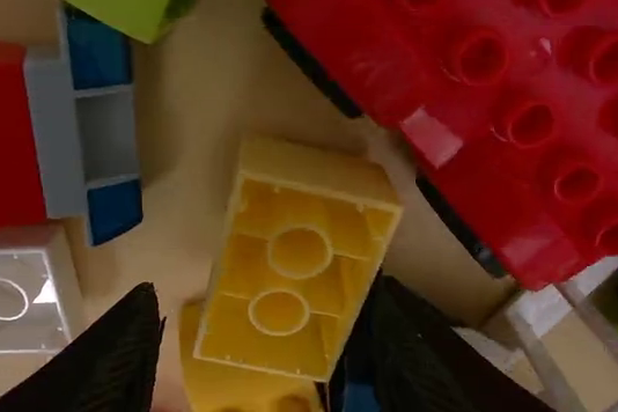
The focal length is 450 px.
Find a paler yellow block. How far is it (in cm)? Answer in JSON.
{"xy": [314, 214], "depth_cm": 8.7}
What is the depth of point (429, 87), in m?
0.07
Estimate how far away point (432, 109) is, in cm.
7.3
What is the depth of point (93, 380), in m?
0.06
